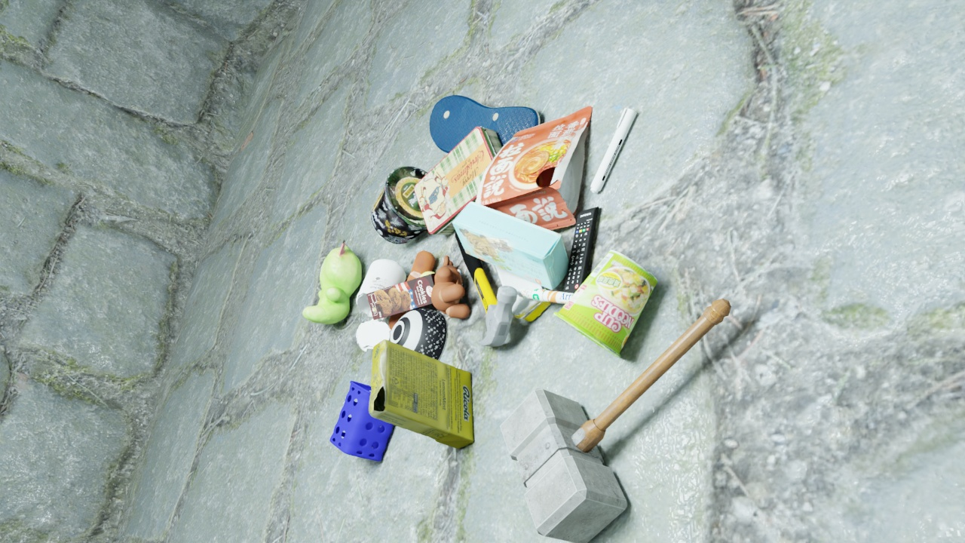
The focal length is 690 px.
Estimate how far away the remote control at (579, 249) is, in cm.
98.7
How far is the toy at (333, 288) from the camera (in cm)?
155.1
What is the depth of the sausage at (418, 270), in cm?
131.1
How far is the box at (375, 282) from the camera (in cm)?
136.1
